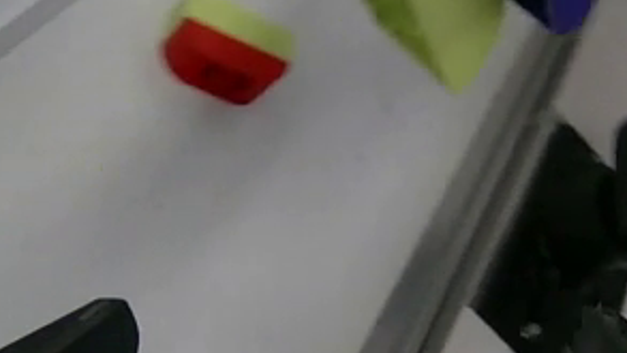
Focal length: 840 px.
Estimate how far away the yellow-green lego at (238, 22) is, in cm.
46.3
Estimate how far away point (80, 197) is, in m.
0.40
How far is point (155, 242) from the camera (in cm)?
41.4
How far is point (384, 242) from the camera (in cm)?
50.6
